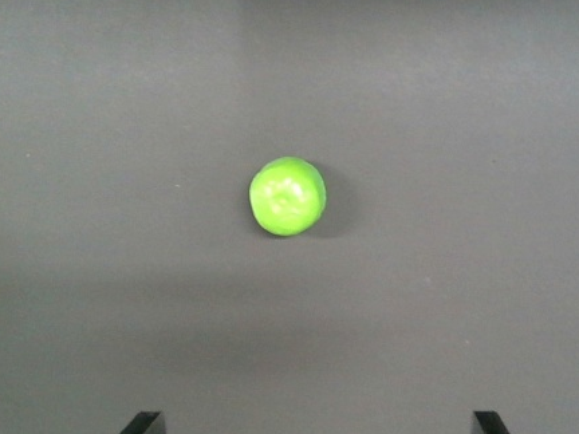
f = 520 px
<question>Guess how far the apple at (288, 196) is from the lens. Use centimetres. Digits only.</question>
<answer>49.7</answer>
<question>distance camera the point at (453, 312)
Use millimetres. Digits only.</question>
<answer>565</answer>
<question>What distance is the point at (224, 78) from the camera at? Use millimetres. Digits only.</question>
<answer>555</answer>
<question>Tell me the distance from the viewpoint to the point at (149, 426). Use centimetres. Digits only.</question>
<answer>14.1</answer>
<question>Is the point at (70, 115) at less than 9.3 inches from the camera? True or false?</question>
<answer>False.</answer>
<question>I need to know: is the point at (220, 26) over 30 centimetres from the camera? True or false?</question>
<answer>True.</answer>
